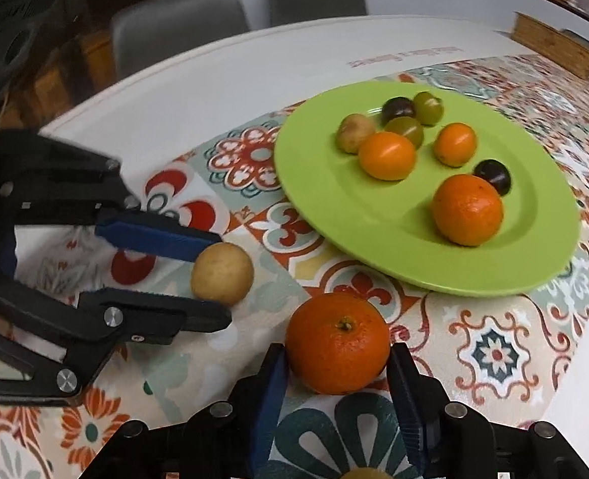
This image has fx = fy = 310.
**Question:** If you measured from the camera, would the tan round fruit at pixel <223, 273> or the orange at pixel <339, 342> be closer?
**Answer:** The orange.

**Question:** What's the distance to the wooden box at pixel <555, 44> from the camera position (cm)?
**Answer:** About 48.9 centimetres.

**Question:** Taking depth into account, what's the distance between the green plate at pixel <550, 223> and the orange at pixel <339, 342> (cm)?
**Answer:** About 16.6 centimetres.

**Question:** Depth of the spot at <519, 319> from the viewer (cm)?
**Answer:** About 13.2 centimetres.

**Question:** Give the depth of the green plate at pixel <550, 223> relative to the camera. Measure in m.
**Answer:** About 0.151 metres.

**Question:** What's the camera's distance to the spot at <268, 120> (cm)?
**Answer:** About 25.5 centimetres.

